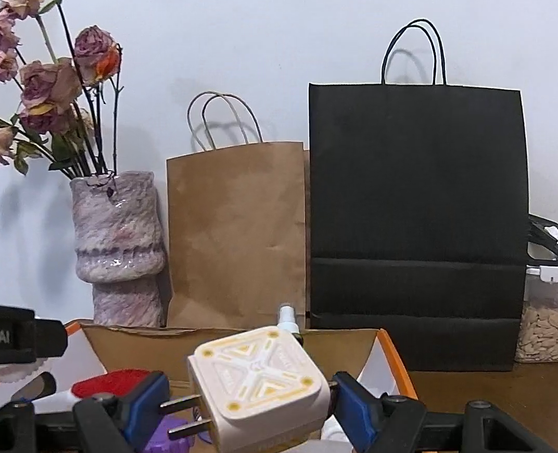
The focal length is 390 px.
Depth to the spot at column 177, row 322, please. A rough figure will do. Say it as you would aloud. Fifty-two centimetres.
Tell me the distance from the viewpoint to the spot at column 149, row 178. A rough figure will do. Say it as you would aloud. Fifty-two centimetres.
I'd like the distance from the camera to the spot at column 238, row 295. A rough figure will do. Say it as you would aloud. Forty-nine centimetres.
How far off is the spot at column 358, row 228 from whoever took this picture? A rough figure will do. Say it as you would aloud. Forty-two centimetres.
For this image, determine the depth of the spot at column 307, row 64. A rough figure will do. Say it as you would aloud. Fifty-two centimetres.
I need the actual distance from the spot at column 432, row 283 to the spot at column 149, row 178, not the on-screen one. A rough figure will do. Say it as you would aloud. Thirty-nine centimetres.
